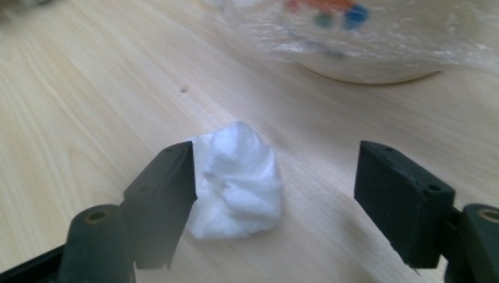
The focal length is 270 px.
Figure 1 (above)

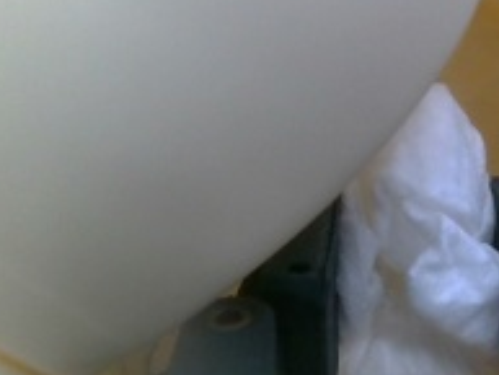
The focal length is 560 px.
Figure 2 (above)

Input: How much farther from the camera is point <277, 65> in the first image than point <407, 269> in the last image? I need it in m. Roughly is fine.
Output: 0.09 meters.
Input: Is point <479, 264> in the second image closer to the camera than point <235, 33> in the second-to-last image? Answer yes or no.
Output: Yes.
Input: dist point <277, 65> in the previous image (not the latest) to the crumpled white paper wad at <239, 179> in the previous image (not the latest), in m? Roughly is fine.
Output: 0.09 meters.
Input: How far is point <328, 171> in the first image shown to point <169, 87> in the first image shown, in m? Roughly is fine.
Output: 0.12 meters.
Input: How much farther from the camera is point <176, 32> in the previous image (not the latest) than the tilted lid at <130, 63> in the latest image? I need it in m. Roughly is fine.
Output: 0.15 meters.
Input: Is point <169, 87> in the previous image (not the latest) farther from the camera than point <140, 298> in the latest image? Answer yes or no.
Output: Yes.
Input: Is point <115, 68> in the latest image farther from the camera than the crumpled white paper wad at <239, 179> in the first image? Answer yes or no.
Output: No.
